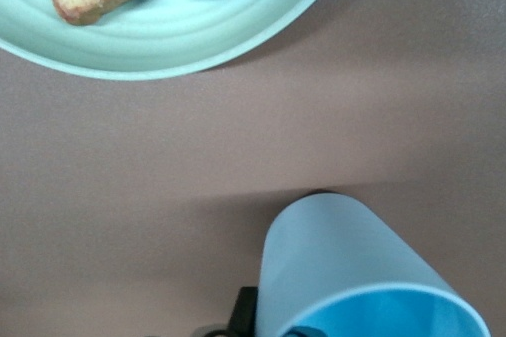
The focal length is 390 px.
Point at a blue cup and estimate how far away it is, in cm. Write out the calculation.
Position in the image: (340, 276)
Edges: (257, 305), (458, 295)
Span in pixels = √((458 - 257)² + (305 - 295)²) = 201 px
Actual span ≈ 6.6 cm
Depth = focal length · actual span / span in pixels = 390 · 6.6 / 201 = 12.8 cm
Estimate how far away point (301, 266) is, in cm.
13.3
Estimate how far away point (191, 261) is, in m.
0.207
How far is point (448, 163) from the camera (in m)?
0.181
